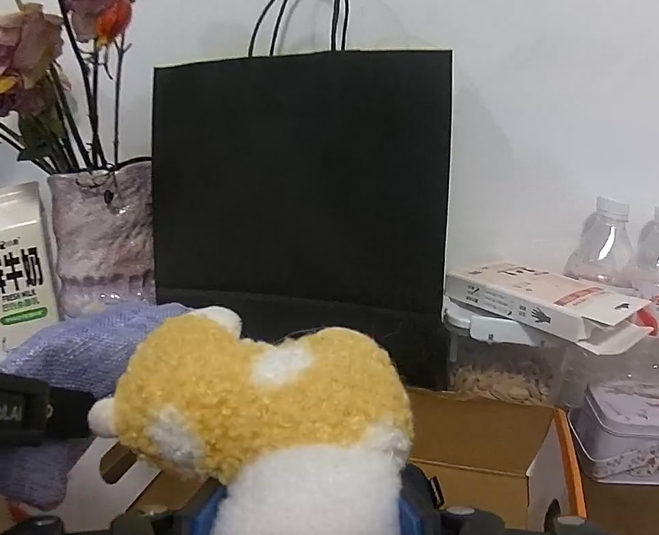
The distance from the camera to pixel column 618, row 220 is 40.6 cm.
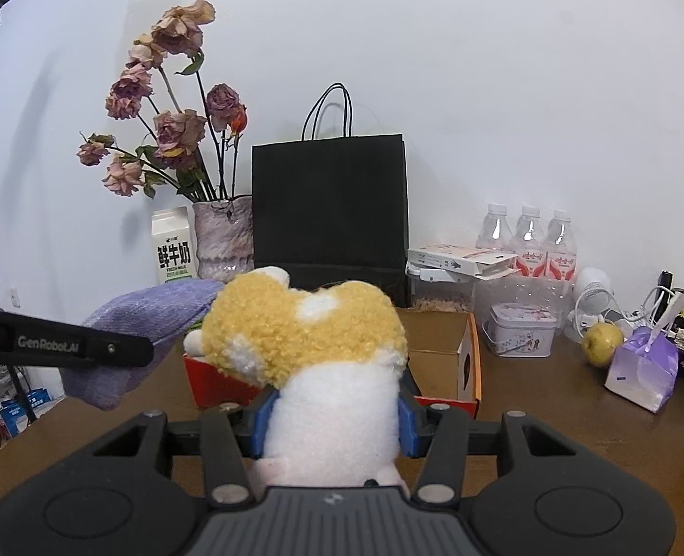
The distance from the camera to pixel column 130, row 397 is 40.0 cm.
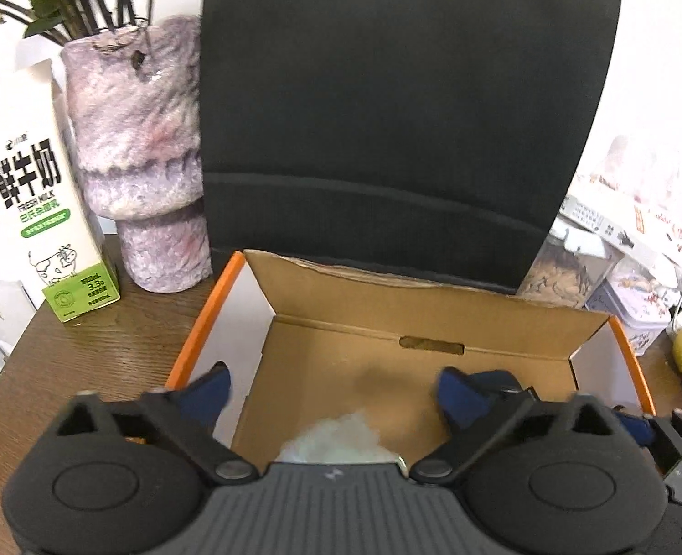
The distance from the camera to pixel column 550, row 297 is 27.1 cm.
